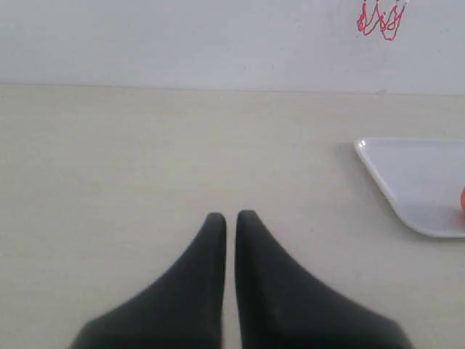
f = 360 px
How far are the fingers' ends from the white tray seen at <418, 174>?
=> approx. 17 in
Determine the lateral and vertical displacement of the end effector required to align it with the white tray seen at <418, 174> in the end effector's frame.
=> right: 10 in, down: 4 in
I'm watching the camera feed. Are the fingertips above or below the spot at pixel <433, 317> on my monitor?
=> above
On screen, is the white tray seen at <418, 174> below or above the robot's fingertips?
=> above
